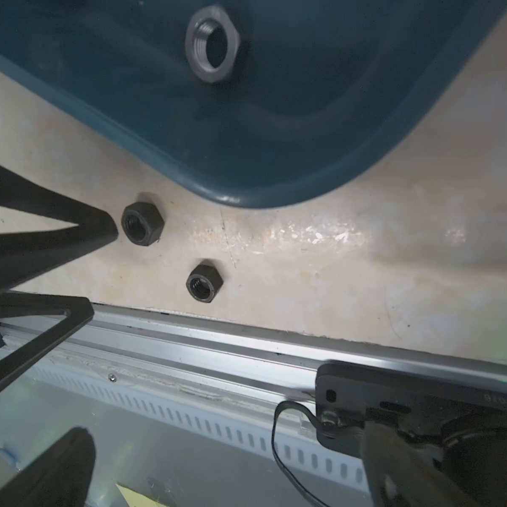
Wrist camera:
- wrist-cam end effector alignment to the silver metal nut at (210,18): 9 mm left, 122 mm up.
- L/R of the black nut at (143,222) w.r.t. gripper: Left.
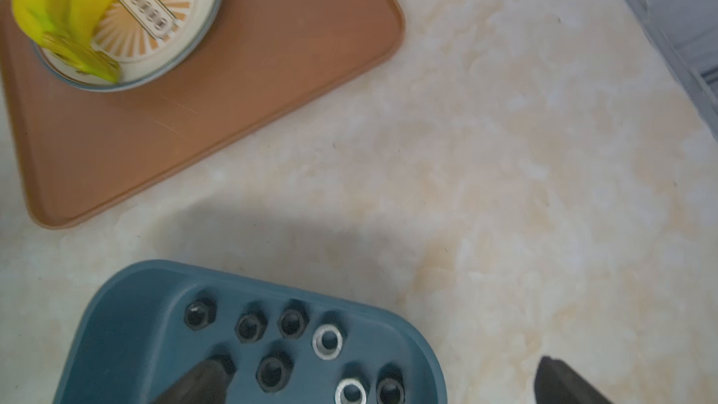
- wrist-cam end effector alignment to the tray at (310,19): 73 mm left, 72 mm up.
- L/R of the black nut at (202,309) w.r.t. gripper: Left.
